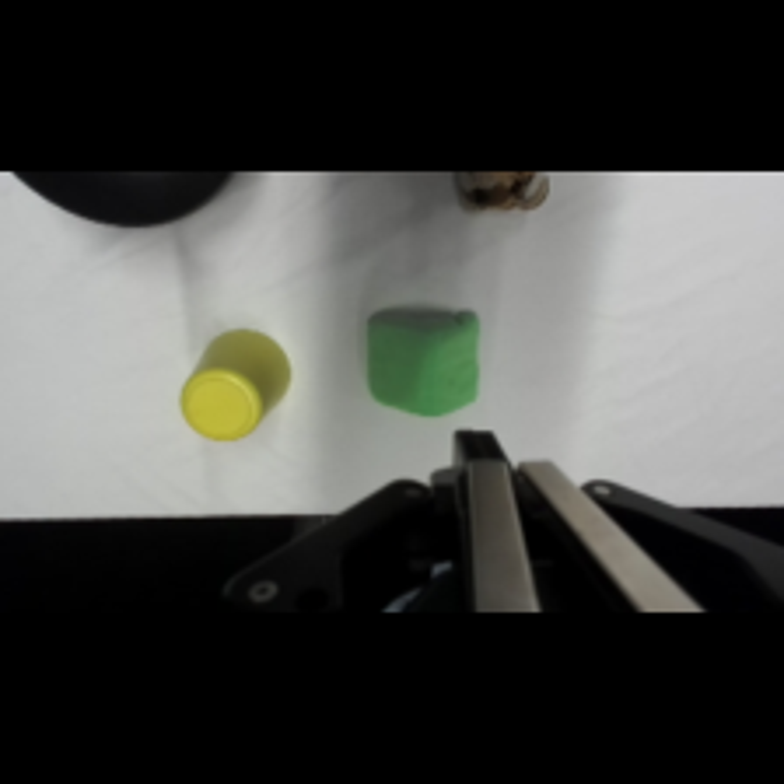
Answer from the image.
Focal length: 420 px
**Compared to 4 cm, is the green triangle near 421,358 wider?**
yes

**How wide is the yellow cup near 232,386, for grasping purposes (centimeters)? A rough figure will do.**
approx. 10 cm

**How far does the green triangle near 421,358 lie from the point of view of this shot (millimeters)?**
approx. 351 mm

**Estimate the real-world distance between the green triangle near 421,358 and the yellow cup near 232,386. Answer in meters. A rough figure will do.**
approx. 0.15 m

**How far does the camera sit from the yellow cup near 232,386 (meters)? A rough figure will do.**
approx. 0.31 m

